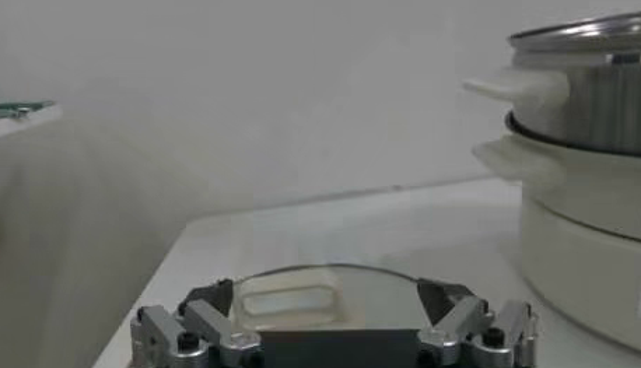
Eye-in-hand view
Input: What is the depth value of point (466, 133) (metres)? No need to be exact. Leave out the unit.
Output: 0.69
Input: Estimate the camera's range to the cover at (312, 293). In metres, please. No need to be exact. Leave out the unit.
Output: 0.36
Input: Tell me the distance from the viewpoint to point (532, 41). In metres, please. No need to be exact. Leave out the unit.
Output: 0.34
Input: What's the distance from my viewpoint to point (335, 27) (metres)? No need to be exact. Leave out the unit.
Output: 0.65
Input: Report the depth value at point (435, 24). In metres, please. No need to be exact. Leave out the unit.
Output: 0.65
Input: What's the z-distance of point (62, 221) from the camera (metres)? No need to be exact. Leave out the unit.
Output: 0.74
